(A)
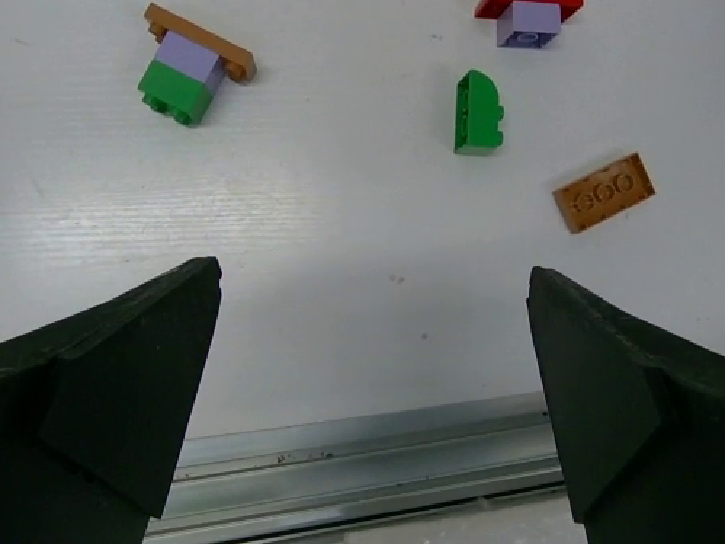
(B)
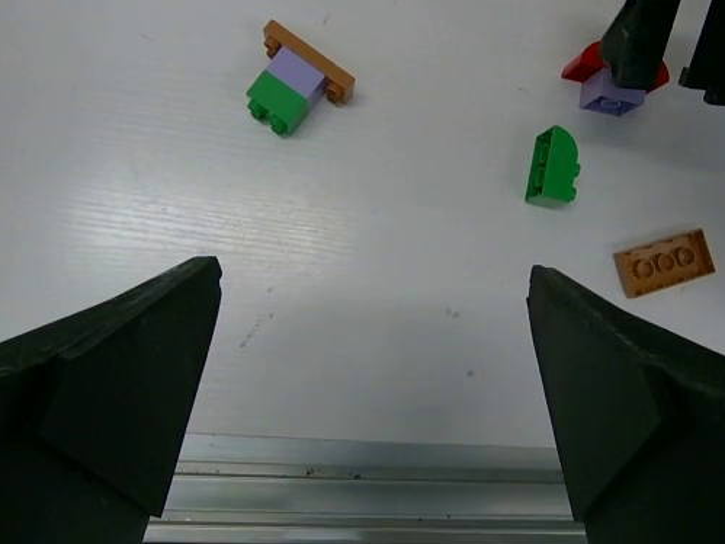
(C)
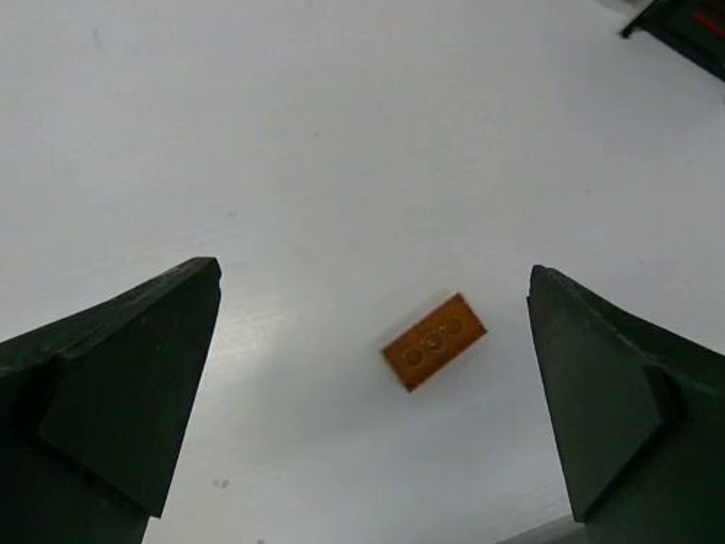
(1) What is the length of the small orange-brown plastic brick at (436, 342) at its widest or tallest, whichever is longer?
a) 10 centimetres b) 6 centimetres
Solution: b)
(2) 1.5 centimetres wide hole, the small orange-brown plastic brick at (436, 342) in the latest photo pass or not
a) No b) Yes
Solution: a)
